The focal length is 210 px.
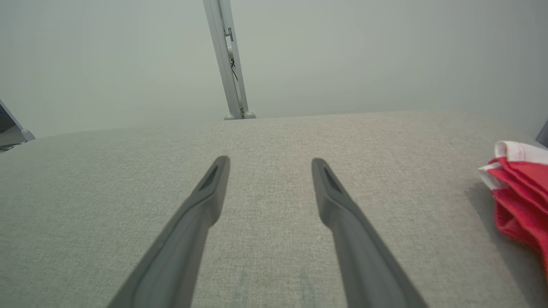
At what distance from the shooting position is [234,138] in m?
0.34

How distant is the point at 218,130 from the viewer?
1.252ft

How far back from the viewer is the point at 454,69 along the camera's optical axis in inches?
22.12

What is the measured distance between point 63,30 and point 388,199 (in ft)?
3.16

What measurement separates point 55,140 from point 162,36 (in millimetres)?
384

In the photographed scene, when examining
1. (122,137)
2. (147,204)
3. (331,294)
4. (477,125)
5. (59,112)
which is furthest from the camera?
(59,112)

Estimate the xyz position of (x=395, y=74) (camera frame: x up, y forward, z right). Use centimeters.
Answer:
(22.2, 59.4, 35.3)

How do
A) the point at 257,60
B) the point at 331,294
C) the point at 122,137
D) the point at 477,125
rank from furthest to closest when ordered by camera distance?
the point at 257,60, the point at 122,137, the point at 477,125, the point at 331,294

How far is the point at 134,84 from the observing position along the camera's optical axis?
2.249ft

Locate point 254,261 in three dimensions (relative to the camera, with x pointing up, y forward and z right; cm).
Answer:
(-9.2, 17.3, -1.6)

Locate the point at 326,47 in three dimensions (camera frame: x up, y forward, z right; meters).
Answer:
(0.291, 0.579, 0.151)

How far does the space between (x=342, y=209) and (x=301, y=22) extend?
60.4 centimetres

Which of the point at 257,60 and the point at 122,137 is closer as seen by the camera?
the point at 122,137

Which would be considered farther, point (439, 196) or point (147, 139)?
point (147, 139)

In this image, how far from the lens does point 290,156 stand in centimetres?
28.4

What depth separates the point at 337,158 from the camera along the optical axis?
0.891 feet

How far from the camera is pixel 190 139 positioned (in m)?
0.36

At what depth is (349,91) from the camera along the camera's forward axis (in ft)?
2.09

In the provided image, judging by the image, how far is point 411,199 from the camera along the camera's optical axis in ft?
0.68

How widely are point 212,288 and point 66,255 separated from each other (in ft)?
0.52

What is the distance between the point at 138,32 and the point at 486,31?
37.40 inches

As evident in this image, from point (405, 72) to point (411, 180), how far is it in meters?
0.50
